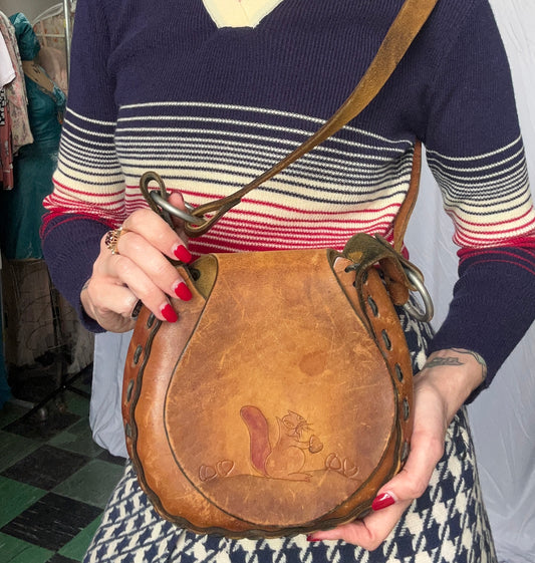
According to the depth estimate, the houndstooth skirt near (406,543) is 76 centimeters from the camera.
